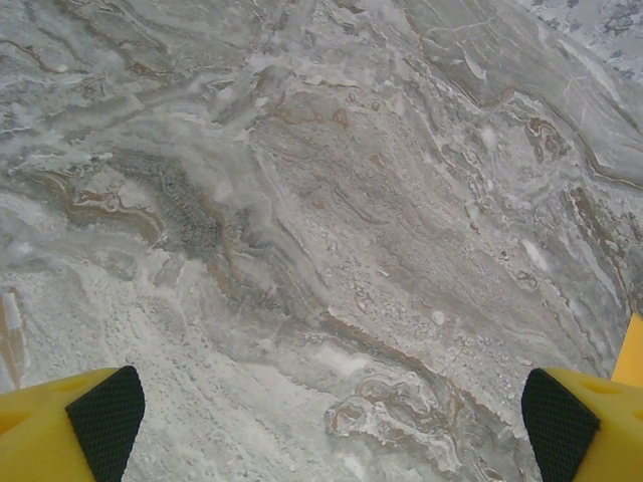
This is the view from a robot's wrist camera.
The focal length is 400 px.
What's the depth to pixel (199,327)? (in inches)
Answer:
Roughly 9.3 inches.
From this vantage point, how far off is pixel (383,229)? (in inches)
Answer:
Roughly 11.5 inches.
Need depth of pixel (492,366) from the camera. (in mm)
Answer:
Roughly 295 millimetres.
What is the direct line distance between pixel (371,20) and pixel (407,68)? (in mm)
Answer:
Roughly 52 millimetres.
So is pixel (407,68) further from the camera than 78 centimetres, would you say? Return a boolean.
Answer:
False
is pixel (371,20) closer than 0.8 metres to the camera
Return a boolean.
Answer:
True
